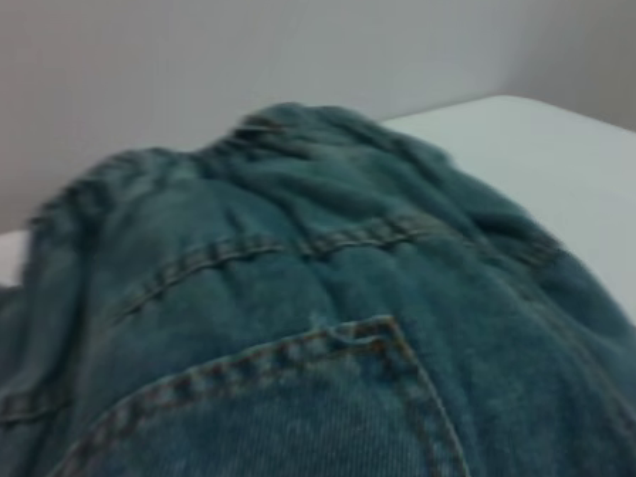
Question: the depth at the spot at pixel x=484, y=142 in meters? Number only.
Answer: 0.585

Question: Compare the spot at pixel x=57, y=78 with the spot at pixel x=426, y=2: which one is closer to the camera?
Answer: spot at pixel x=57, y=78

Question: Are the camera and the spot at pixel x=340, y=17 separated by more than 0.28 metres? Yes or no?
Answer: Yes

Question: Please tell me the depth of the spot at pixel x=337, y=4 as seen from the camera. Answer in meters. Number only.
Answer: 0.513

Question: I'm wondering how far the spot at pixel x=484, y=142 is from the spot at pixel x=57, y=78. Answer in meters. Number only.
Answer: 0.303

